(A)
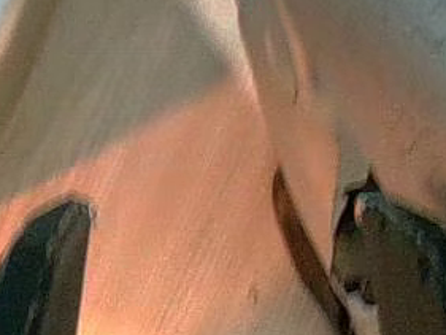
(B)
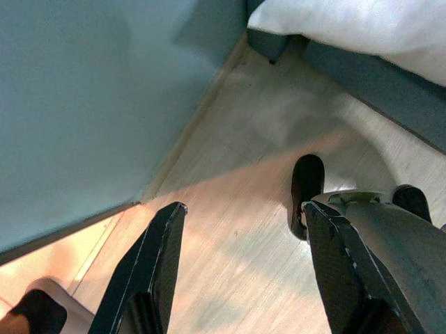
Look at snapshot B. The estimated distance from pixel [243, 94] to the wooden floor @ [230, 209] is 10.6 inches.
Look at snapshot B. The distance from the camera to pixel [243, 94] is 25.6 inches.
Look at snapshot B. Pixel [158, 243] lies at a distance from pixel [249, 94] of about 23.8 inches.
